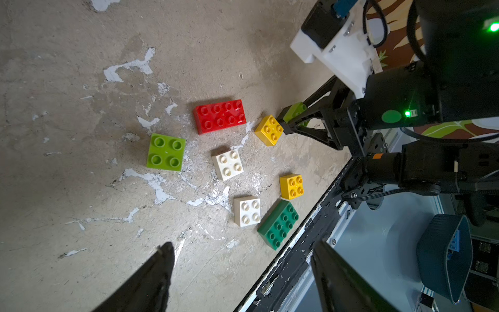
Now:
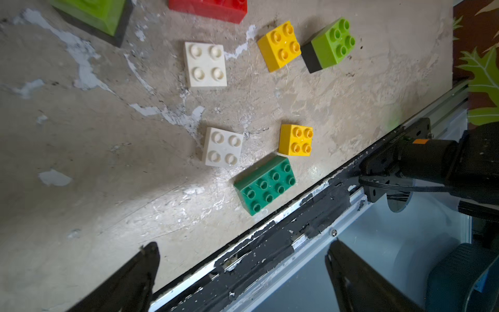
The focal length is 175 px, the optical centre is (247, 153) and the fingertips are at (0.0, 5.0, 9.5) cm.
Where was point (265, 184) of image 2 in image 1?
[279, 225]
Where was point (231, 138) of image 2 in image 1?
[253, 204]
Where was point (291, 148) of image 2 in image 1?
[290, 193]
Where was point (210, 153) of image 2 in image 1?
[242, 218]
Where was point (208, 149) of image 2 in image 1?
[240, 216]
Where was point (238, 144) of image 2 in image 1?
[258, 206]
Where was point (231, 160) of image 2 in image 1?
[255, 218]
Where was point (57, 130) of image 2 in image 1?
[149, 235]
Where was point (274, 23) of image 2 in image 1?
[261, 115]
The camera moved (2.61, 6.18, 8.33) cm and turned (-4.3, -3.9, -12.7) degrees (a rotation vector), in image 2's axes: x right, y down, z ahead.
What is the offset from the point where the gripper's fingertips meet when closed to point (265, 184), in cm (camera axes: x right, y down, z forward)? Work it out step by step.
Match in image 1: (279, 225)
Lens distortion: small, but non-square pixels can throw off triangulation
Depth ≈ 18.5 cm
Right of the camera ≈ 1.9 cm
Down from the camera ≈ 3.1 cm
From the fingertips = (right, down, depth) - fingertips = (1.9, 3.1, 18.5) - (0.0, 5.0, 9.5) = (1.9, -1.9, 9.0) cm
Would closing now pinch that exact spot? no
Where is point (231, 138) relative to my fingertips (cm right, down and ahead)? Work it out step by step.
Match in image 1: (253, 204)
Lens distortion: small, but non-square pixels can throw off triangulation
Depth ≈ 15.9 cm
Right of the camera ≈ -1.4 cm
Down from the camera ≈ -1.2 cm
From the fingertips = (right, down, depth) - fingertips = (-1.4, -1.2, 15.9) - (0.0, 5.0, 9.5) = (-1.4, -6.2, 6.4) cm
Would closing now pinch that exact spot? no
